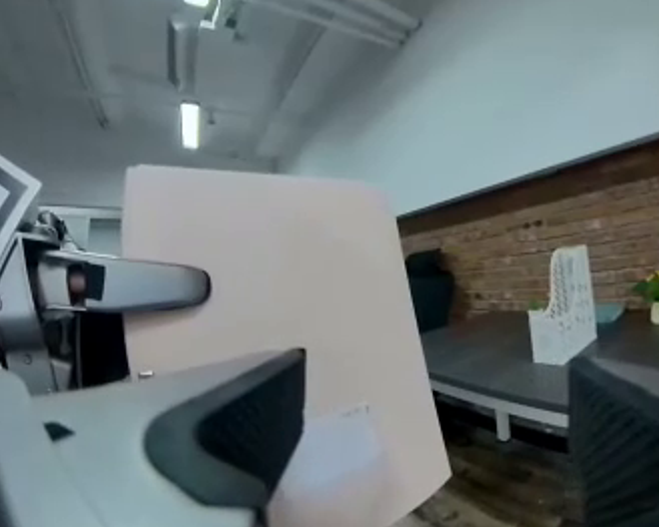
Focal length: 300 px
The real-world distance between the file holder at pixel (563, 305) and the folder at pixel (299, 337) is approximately 75.8 centimeters.
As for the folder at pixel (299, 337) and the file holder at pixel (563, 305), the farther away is the file holder.
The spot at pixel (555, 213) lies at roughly 111.5 centimeters from the camera.
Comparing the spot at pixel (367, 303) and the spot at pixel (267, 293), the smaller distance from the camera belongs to the spot at pixel (267, 293).
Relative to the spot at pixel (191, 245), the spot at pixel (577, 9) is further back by 49.5 centimeters.
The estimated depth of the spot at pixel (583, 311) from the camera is 69.6 centimeters.
